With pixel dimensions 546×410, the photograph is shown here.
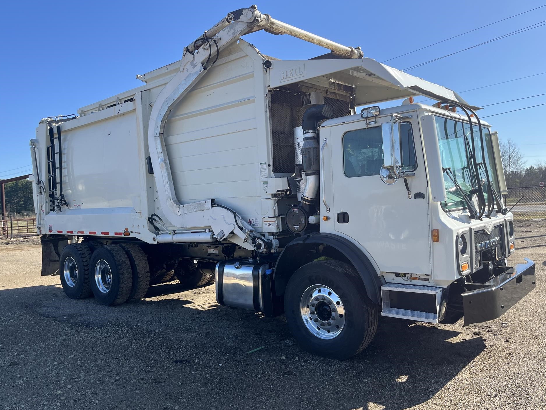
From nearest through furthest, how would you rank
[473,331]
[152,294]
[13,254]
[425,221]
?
[425,221] < [473,331] < [152,294] < [13,254]

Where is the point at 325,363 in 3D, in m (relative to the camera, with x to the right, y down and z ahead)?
(0.55, 1.67, 4.72)

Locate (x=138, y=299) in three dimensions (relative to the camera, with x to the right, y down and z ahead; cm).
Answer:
(-243, 171, 800)

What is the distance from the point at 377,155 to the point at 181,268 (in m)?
5.17

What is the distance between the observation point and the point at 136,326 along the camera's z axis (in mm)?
6355

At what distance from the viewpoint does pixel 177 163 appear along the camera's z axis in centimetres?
683

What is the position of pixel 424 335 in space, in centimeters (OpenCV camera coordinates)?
(187, 161, 551)

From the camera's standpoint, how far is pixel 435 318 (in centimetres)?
407

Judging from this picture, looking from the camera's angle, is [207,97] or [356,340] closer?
[356,340]

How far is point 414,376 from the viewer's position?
4326 mm

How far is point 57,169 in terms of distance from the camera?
30.1ft

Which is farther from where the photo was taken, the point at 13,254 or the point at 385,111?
the point at 13,254

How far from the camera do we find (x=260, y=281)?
550 cm

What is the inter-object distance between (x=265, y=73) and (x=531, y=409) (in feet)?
14.2

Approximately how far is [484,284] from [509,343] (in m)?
1.23

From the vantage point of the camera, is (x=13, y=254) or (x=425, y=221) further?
(x=13, y=254)

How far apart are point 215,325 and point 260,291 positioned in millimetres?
1197

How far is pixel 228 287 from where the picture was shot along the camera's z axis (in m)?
5.90

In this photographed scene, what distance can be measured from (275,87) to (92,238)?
5.52 m

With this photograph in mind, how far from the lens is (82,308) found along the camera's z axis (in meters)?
7.69

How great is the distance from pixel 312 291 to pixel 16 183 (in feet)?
190

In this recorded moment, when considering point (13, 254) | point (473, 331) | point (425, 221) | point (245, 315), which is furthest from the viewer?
point (13, 254)

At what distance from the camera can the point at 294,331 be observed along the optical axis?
5038 millimetres
